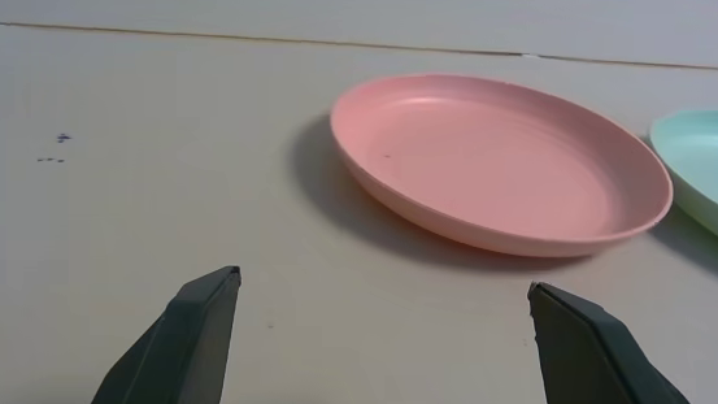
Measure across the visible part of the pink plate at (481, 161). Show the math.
Actual span ≈ 18.2 cm
Edge pixels: (332, 124), (668, 208)
Span in the image = sqrt((668 - 332)^2 + (208 - 124)^2) = 346 px
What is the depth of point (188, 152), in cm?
31.2
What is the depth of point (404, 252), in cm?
26.4
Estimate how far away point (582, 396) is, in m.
0.098
